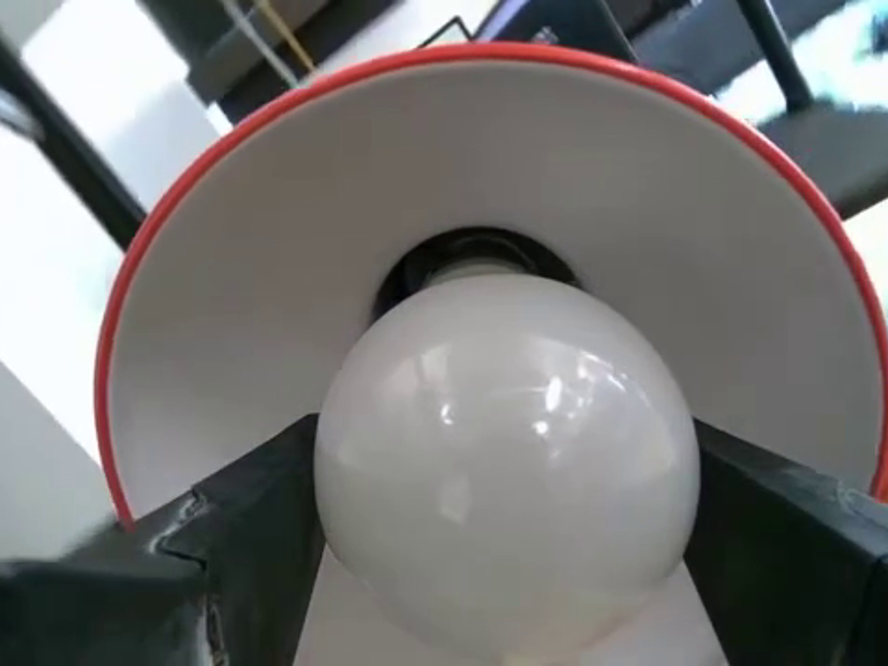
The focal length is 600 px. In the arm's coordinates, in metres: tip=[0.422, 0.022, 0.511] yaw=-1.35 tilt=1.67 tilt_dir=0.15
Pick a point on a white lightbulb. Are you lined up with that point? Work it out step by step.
White lightbulb: at (505, 463)
Where the gripper would land, going straight down: (500, 435)
Offset right in the picture: about 0.003 m
Offset up in the picture: about -0.029 m
Picture right, in the arm's axes = (cos(yaw), sin(yaw)) = (cos(-1.35), sin(-1.35)) = (0.219, -0.976)
Picture up, in the arm's axes = (-sin(yaw), cos(yaw)) = (0.976, 0.219)
Move = offset right * picture right + offset up * picture up = 0.003 * (0.219, -0.976) + (-0.029) * (0.976, 0.219) = (-0.028, -0.009) m
New position = tip + move = (0.422, 0.022) + (-0.028, -0.009) = (0.394, 0.013) m
Length of the move = sqrt((-0.028)^2 + (-0.009)^2) = 0.029 m
Lined up (within 0.02 m)? 0.029 >= 0.02, so no
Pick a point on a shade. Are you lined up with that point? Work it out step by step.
Shade: at (209, 241)
Where the gripper would land, going straight down: (500, 435)
Offset right in the picture: about -0.027 m
Offset up in the picture: about 0.009 m
Picture right, in the arm's axes = (cos(yaw), sin(yaw)) = (cos(-1.35), sin(-1.35)) = (0.219, -0.976)
Picture up, in the arm's axes = (-sin(yaw), cos(yaw)) = (0.976, 0.219)
Move = offset right * picture right + offset up * picture up = -0.027 * (0.219, -0.976) + 0.009 * (0.976, 0.219) = (0.003, 0.028) m
New position = tip + move = (0.422, 0.022) + (0.003, 0.028) = (0.425, 0.050) m
Length of the move = sqrt(0.003^2 + 0.028^2) = 0.028 m
Lined up (within 0.02 m)? 0.028 >= 0.02, so no
